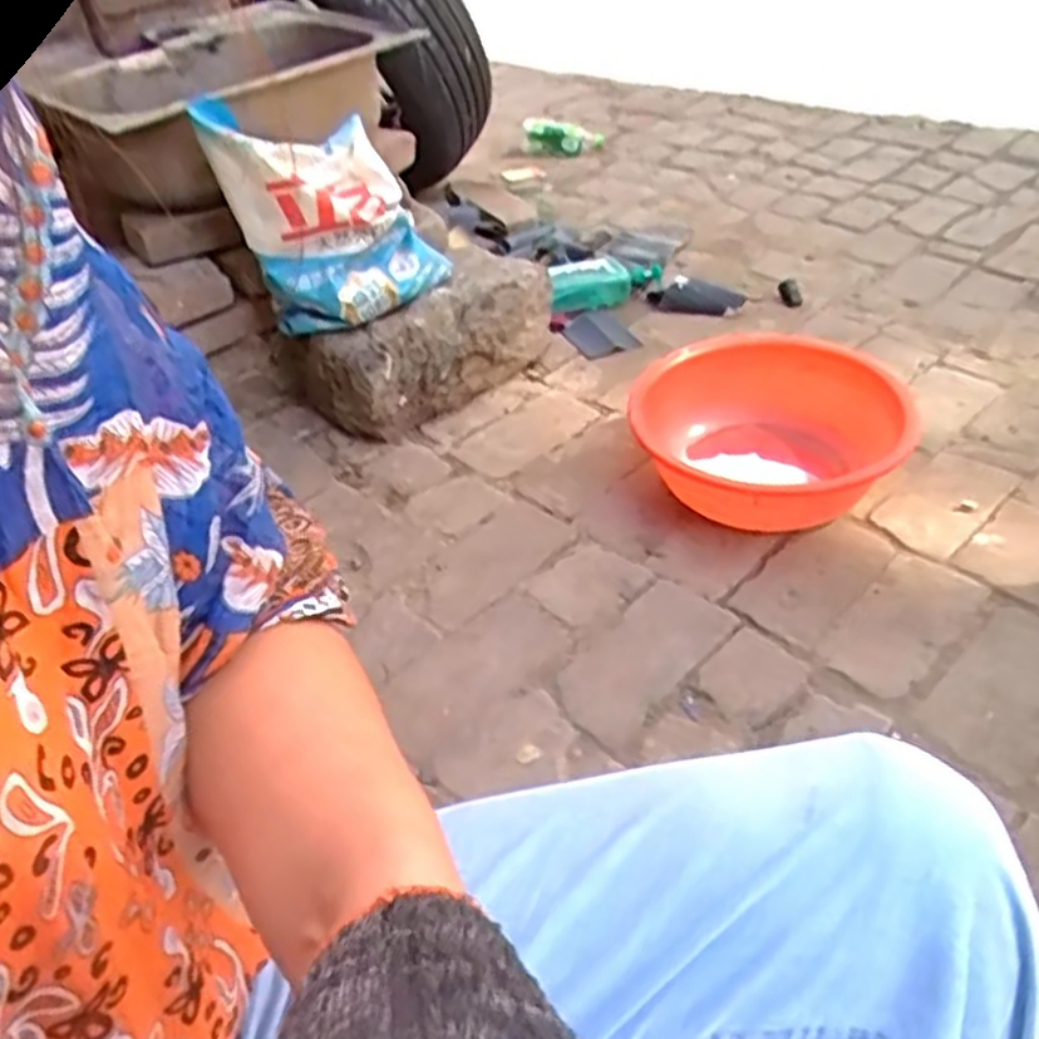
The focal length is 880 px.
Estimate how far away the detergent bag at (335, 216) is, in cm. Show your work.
Endpoints: (205, 97), (309, 336)
True span ≈ 37.7 cm
Span in pixels = √((309 − 205)² + (336 − 97)²) = 261 px
Distance from the camera = focal length × true span / span in pixels = 880 × 37.7 / 261 = 127.1 cm
